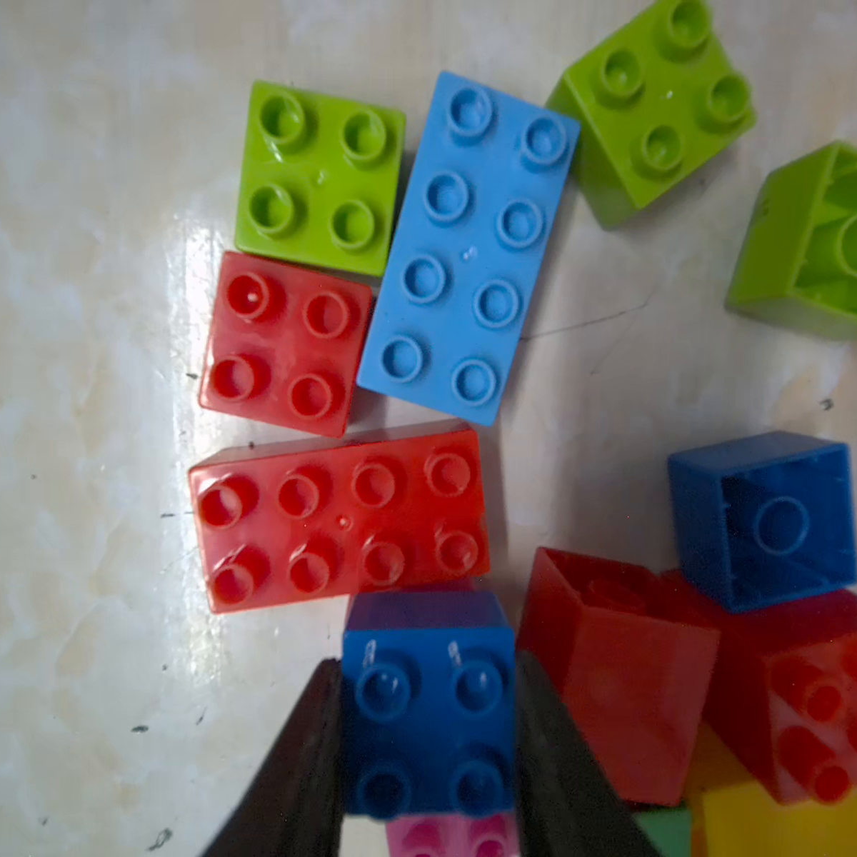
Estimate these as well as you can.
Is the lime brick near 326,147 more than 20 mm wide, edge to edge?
Yes.
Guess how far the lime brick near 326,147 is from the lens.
0.099 m.
